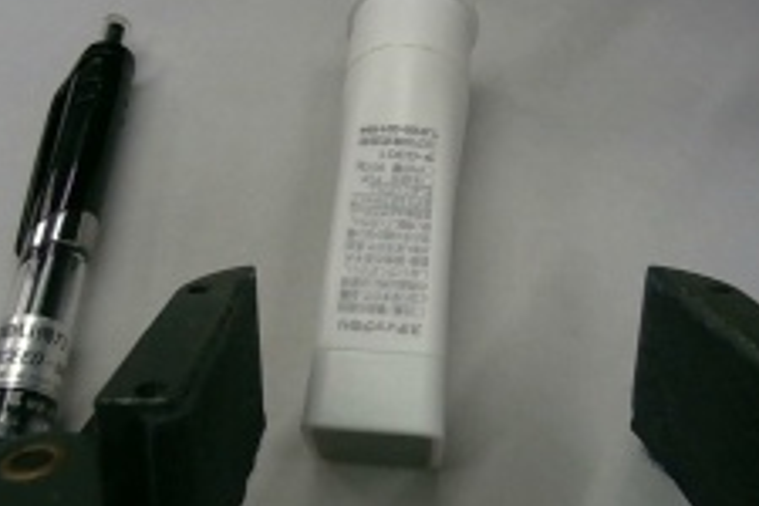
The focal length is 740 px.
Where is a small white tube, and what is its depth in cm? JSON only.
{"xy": [372, 423], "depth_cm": 10.1}
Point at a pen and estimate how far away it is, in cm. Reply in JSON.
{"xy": [15, 413], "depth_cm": 11.4}
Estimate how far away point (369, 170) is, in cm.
12.1
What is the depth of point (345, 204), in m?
0.119
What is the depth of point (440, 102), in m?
0.128
